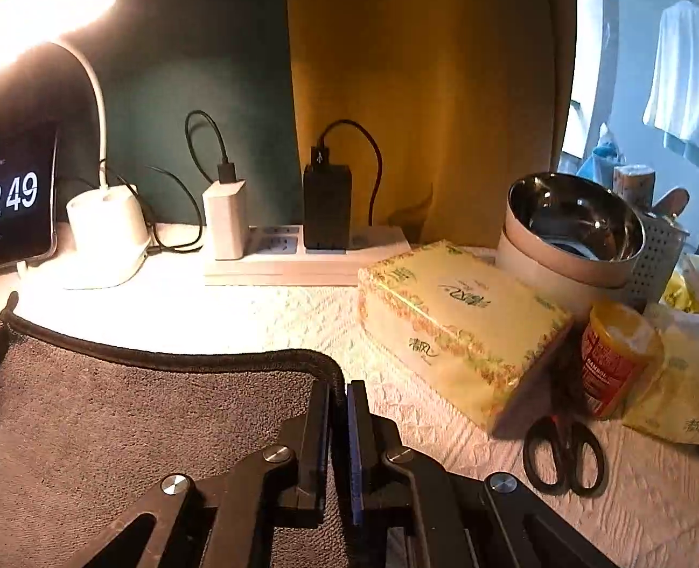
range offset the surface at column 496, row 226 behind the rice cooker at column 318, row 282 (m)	not in frame
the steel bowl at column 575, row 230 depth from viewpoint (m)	0.22
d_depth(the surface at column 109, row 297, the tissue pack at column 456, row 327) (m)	0.08
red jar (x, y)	column 613, row 359
